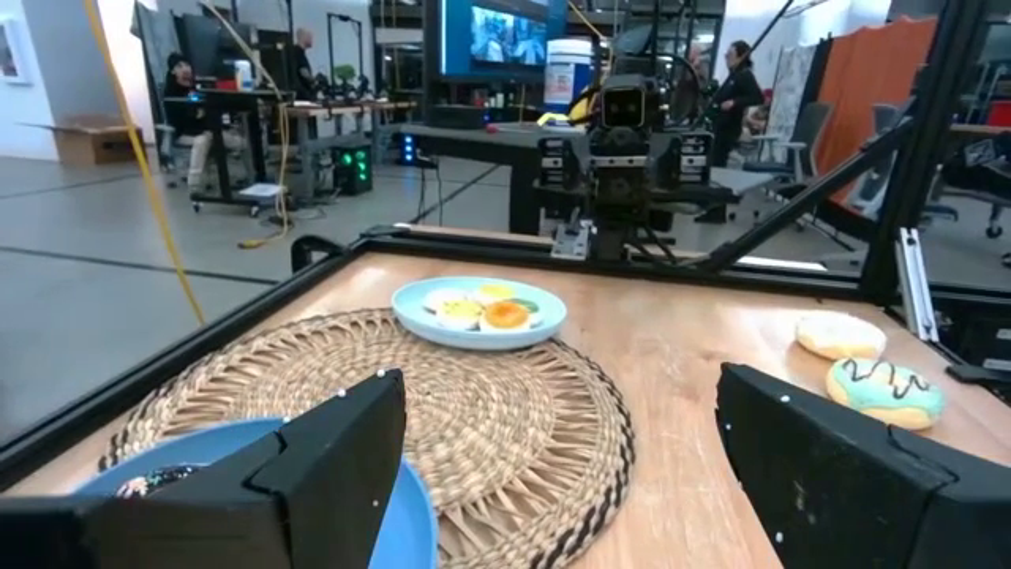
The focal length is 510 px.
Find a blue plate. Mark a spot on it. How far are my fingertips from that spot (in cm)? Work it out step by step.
Where the fingertips would meet: pixel (557, 379), depth: about 11.0 cm
Blue plate: pixel (416, 316), depth: about 52.5 cm
Ahead = object depth - fingertip depth = 52.5 - 11.0 = 41.5 cm
Right of the fingertips: about -10.6 cm
Down from the fingertips: about 0.9 cm
Straight-line distance = sqrt(ahead^2 + right^2 + down^2) = sqrt(41.5^2 + (-10.6)^2 + 0.9^2) = 42.8 cm
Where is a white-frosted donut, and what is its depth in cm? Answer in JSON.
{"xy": [838, 334], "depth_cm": 52.2}
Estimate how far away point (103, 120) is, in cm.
507.0
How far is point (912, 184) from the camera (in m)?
0.624
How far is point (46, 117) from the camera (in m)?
4.886
